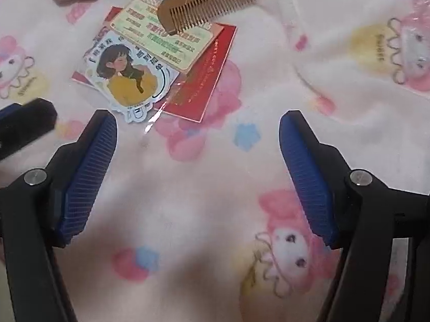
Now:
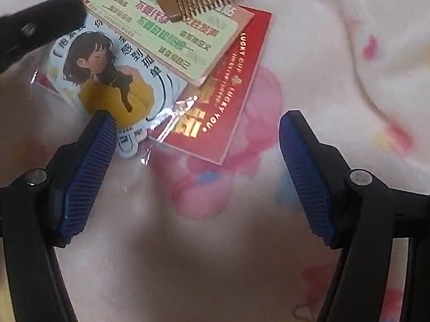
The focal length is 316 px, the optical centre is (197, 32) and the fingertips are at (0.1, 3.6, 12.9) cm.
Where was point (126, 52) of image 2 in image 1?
[140, 56]
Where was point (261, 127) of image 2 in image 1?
[227, 97]
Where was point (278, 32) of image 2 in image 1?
[239, 37]
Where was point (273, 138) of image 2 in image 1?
[235, 105]
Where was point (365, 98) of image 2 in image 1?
[299, 77]
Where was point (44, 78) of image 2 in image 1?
[82, 77]
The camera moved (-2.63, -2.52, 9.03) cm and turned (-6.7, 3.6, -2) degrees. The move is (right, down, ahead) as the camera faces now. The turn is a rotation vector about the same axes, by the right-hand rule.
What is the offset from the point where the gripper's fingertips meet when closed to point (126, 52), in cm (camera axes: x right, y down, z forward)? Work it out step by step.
In image 1: (140, 56)
Lens distortion: small
With the camera's turn undone = (140, 56) rotated by (6.7, -3.6, 2) degrees = (119, 17)
Parallax in y = 17 − 52 = -35 px
Pixels from centre = 17 − 32 = -15 px
Depth = (focal length × move down − pixels from centre × move ahead) / parallax = (316 × (-2.52) − (-15) × 9.03) / (-35) = (-796.32 − (-135.45)) / (-35) = -660.87 / (-35) = 18.9 cm
Right of the camera = (x − centre x) × depth / focal length = (126 − 197) × 18.9 / 316 = -4.2 cm
Down from the camera = (y − centre y) × depth / focal length = (52 − 32) × 18.9 / 316 = 1.2 cm
From the fingertips = (right, down, depth) − fingertips = (-4.2, 1.2, 18.9) − (0.1, 3.6, 12.9) = (-4.3, -2.4, 6.0) cm
Would closing now pinch that exact spot? no
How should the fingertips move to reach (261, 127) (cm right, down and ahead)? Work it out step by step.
In image 1: (227, 97)
Lens distortion: small
With the camera's turn undone = (227, 97) rotated by (6.7, -3.6, 2) degrees = (205, 60)
Parallax in y = 60 − 127 = -67 px
Pixels from centre = 60 − 32 = 28 px
Depth = (focal length × move down − pixels from centre × move ahead) / parallax = (316 × (-2.52) − 28 × 9.03) / (-67) = (-796.32 − 252.84) / (-67) = -1049.16 / (-67) = 15.7 cm
Right of the camera ≈ 3.3 cm
Down from the camera ≈ 4.9 cm
From the fingertips = (right, down, depth) − fingertips = (3.3, 4.9, 15.7) − (0.1, 3.6, 12.9) = (3.2, 1.3, 2.8) cm
Would closing now pinch that exact spot? no
